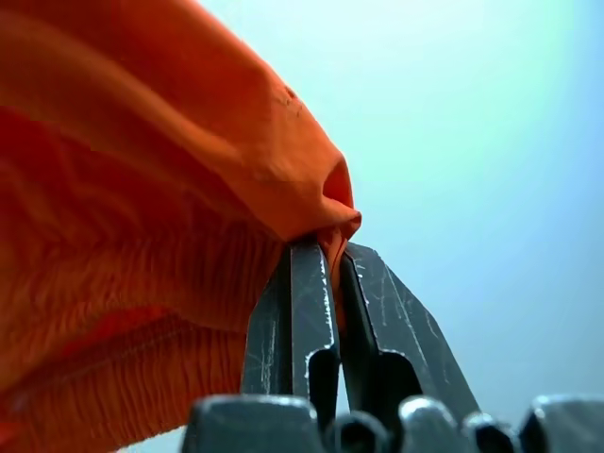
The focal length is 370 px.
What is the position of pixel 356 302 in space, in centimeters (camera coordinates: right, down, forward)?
(1.1, 1.5, 7.1)

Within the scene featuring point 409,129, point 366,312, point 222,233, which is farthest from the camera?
point 409,129

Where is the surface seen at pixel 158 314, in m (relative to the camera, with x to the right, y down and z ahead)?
(-0.044, 0.028, 0.117)

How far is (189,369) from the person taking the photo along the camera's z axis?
11.3cm

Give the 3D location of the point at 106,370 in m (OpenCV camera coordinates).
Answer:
(-0.060, 0.046, 0.117)

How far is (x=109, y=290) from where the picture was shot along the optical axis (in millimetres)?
114

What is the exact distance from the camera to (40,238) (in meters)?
0.119

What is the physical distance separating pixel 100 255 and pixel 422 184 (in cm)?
54.7

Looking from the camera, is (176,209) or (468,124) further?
(468,124)

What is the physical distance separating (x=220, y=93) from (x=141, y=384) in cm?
9.1

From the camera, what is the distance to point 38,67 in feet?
0.304

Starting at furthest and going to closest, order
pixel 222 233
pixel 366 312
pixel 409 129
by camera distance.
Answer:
pixel 409 129
pixel 222 233
pixel 366 312

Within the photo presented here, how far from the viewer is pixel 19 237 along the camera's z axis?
119 mm

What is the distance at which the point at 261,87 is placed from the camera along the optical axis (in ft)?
0.255

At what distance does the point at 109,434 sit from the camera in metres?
0.115

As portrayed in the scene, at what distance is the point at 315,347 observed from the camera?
0.061 m

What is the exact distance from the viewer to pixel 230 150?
0.078 metres

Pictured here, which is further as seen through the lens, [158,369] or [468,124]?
[468,124]

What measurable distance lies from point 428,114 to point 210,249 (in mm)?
560

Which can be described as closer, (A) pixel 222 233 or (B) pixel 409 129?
(A) pixel 222 233

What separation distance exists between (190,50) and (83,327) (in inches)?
3.60

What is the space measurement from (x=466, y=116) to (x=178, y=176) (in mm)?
619
